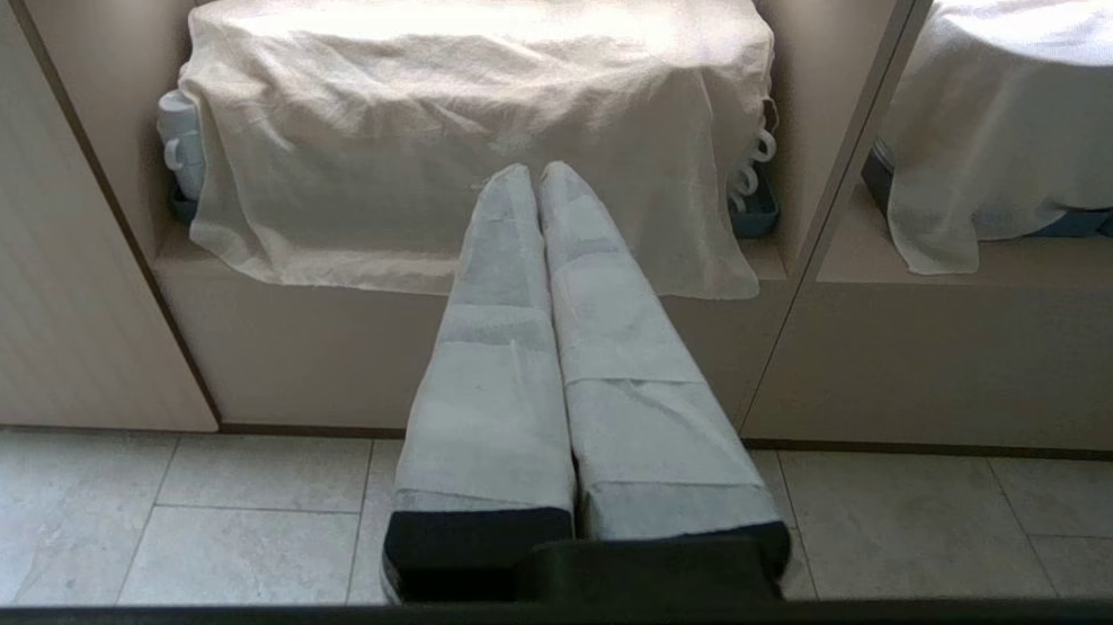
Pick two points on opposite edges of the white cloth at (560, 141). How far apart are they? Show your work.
Real span ≈ 67.2 cm
Opposite edges: (204, 136), (755, 144)
Span in the image = √((755 − 204)² + (144 − 136)²) = 551 px
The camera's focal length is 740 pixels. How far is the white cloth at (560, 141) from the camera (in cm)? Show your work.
Depth = focal length × real span ÷ span in the image = 740 × 67.2 ÷ 551 = 90.3 cm
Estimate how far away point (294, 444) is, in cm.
119.7
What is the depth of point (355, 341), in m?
1.019
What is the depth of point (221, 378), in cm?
110.1
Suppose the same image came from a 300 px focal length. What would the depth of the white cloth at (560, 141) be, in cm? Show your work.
Depth = focal length × real span ÷ span in the image = 300 × 67.2 ÷ 551 = 36.6 cm
